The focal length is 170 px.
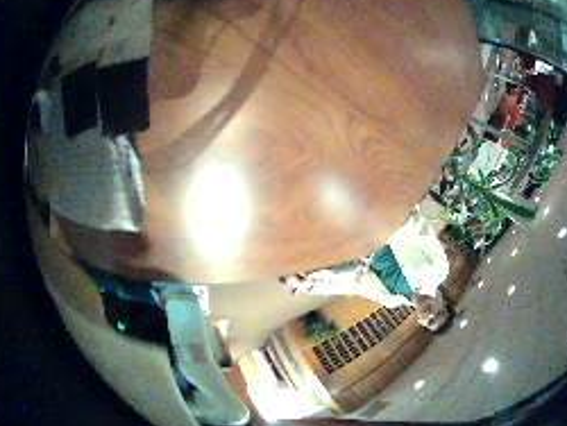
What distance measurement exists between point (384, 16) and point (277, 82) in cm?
12.9

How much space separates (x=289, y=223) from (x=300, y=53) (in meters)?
0.195

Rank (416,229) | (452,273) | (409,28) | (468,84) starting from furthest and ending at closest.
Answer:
(452,273), (416,229), (468,84), (409,28)

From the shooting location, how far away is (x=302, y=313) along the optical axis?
397.3cm

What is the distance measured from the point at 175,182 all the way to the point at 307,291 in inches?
34.33

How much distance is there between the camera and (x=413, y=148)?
0.701 ft

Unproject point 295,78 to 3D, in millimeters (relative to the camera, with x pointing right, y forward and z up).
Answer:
(4, 109, 106)

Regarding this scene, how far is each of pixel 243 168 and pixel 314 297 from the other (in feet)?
12.375

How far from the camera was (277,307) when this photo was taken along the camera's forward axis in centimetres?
296.7

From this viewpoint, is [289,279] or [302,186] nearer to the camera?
[302,186]

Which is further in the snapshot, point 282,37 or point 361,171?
point 361,171

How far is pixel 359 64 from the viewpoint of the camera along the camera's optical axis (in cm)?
10.6

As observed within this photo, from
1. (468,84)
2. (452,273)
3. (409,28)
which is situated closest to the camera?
(409,28)

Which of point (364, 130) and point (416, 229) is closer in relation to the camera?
point (364, 130)

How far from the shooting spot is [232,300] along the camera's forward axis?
222.5 centimetres

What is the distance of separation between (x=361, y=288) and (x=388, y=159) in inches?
35.69

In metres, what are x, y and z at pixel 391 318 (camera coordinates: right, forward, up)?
(2.854, 4.116, -3.347)

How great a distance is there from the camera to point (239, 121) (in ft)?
0.413

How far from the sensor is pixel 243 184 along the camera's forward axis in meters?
0.172

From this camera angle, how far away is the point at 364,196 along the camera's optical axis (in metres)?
0.253

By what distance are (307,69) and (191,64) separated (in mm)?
90

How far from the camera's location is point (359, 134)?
0.545ft

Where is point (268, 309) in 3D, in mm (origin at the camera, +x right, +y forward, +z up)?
(-318, 2893, -1657)
